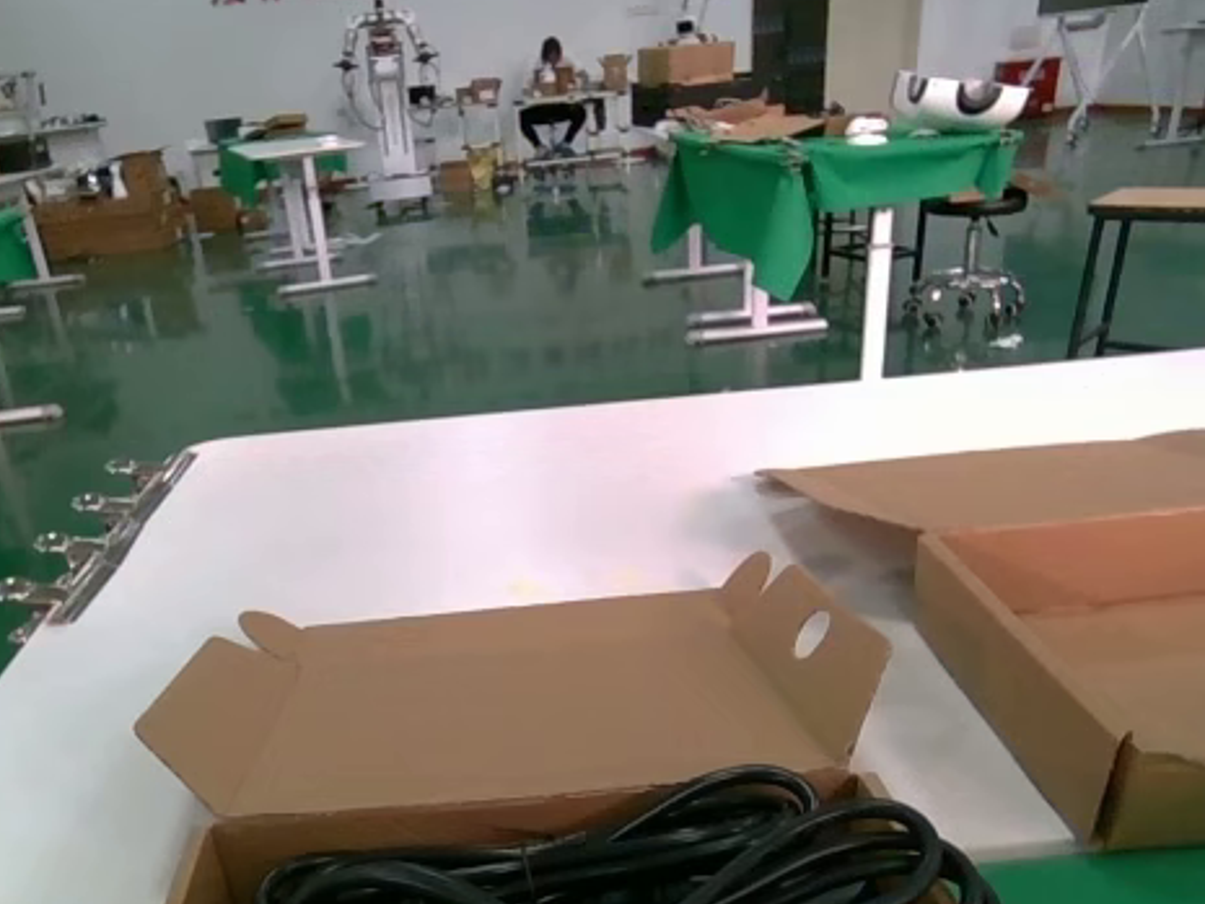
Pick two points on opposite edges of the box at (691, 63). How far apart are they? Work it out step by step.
Physical span ≈ 41.4 cm
Opposite edges: (638, 63), (734, 63)
Span in pixels = 734 - 638 = 96 px
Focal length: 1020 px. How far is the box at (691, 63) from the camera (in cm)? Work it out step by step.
Depth = focal length · physical span / span in pixels = 1020 · 41.4 / 96 = 439.9 cm
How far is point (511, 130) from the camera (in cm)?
667.1
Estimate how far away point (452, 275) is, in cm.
544.9
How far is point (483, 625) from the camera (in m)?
0.57
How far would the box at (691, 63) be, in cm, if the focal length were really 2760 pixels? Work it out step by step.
Depth = focal length · physical span / span in pixels = 2760 · 41.4 / 96 = 1190.2 cm
